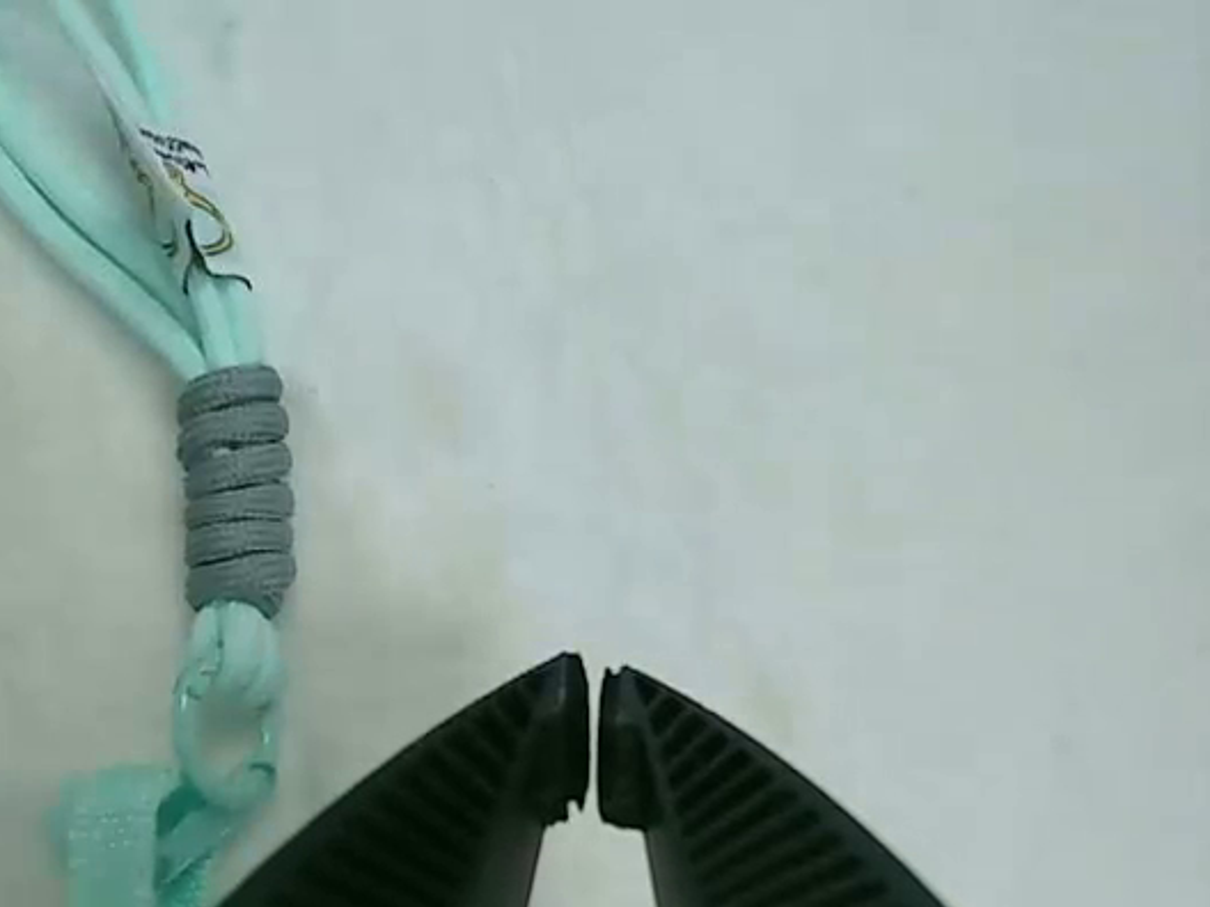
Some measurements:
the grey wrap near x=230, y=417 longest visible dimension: 4cm
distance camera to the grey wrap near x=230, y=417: 17cm
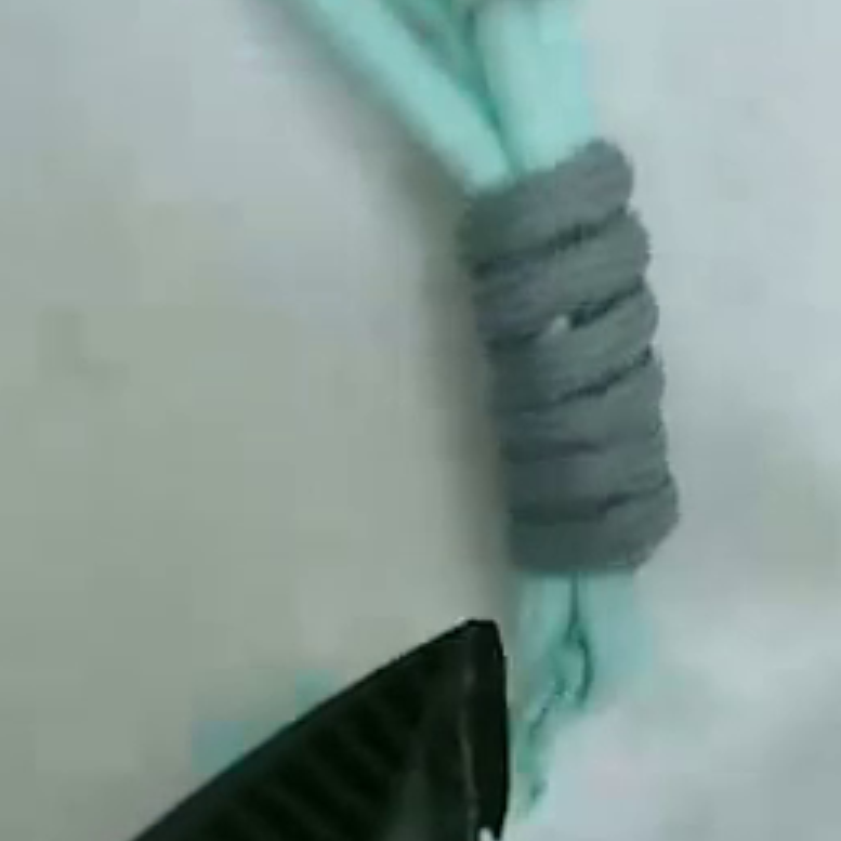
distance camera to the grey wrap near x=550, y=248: 14cm
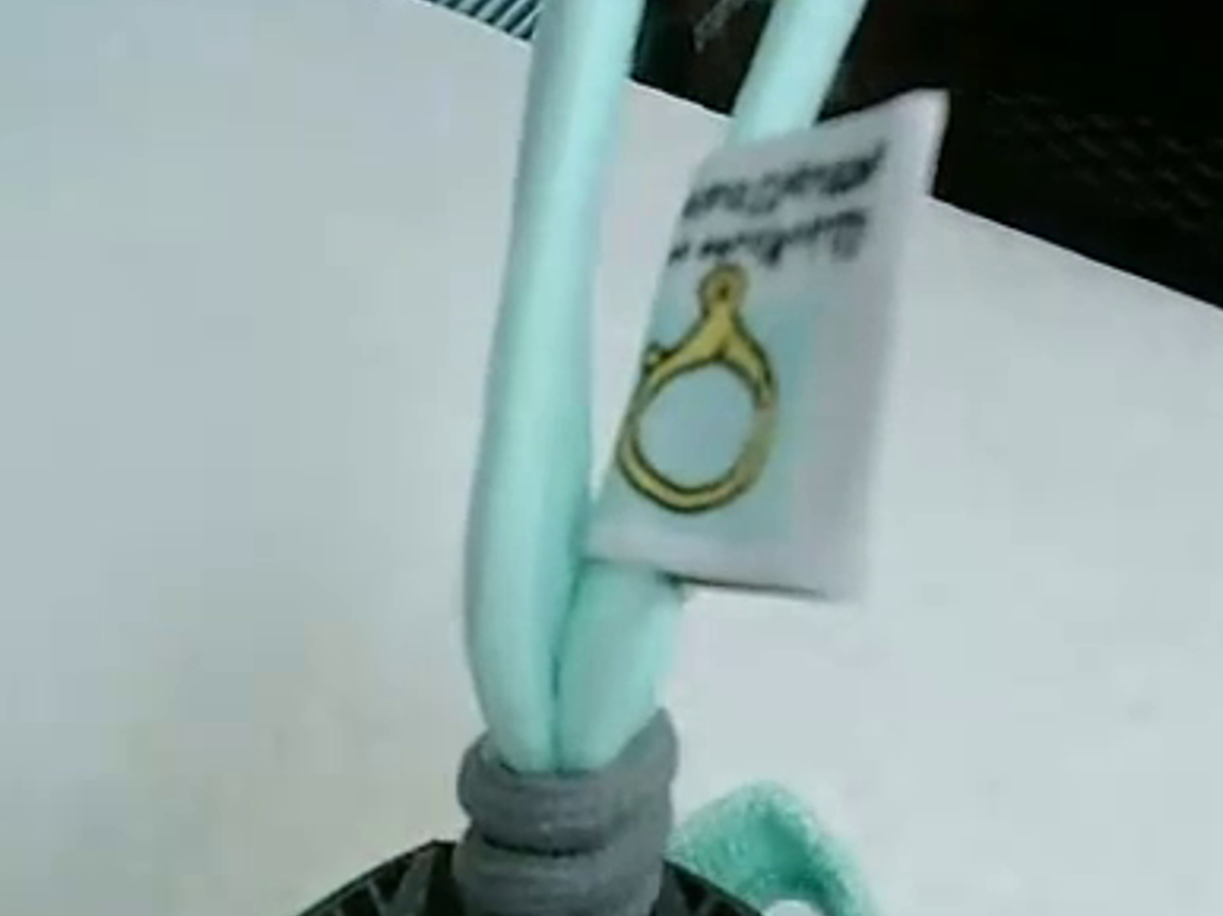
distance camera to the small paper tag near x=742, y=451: 11cm
